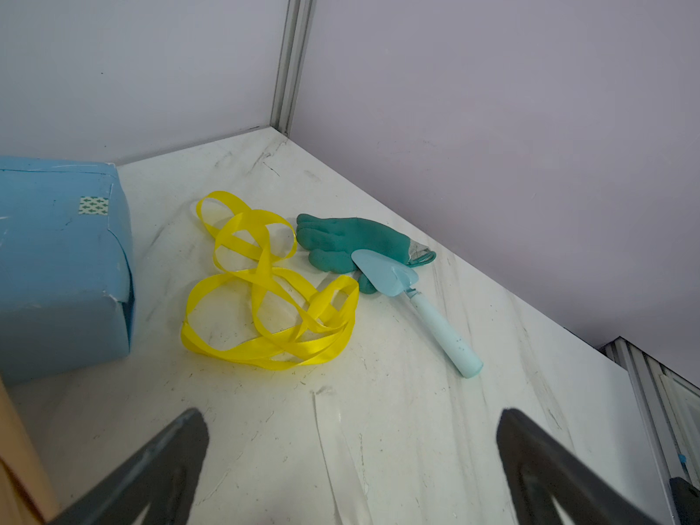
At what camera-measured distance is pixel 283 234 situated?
38.1cm

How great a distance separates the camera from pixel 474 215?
0.521 meters

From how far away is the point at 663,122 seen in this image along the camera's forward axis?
1.163ft

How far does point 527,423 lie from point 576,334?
59.0 cm

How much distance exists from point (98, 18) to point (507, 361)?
57.5 cm

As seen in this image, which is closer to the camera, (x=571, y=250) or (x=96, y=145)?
(x=96, y=145)

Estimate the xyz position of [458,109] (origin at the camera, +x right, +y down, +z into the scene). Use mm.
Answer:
(171, -226, 455)

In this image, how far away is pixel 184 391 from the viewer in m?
0.229

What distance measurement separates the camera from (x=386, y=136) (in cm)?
53.1

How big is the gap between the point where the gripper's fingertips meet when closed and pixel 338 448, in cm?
17.2

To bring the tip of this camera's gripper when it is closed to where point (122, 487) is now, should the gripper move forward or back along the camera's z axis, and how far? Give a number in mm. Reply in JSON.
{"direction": "back", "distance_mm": 31}

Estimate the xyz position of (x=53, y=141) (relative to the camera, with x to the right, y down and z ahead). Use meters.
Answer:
(-0.317, -0.122, 0.320)

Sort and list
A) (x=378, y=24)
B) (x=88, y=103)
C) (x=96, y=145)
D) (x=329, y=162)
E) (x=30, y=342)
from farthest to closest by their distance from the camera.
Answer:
(x=329, y=162)
(x=378, y=24)
(x=96, y=145)
(x=88, y=103)
(x=30, y=342)

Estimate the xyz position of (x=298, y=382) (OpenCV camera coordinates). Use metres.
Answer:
(-0.045, 0.099, 0.264)

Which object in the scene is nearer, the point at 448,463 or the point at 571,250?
the point at 448,463

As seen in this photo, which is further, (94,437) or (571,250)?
(571,250)

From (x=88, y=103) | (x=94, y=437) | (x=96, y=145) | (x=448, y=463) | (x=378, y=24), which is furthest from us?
(x=378, y=24)

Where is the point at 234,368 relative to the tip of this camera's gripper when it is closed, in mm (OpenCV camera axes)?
(-100, 34, 157)

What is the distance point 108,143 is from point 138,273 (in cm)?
20.0

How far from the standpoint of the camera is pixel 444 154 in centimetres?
49.7

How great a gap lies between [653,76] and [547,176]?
0.146 m

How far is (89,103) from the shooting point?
32.8 centimetres

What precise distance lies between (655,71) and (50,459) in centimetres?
65.1

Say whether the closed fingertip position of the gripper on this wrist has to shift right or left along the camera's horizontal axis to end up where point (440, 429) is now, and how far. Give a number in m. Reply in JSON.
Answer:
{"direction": "right", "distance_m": 0.085}

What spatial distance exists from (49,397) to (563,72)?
0.602m

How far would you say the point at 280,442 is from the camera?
229 mm

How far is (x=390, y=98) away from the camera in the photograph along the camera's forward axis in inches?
19.57
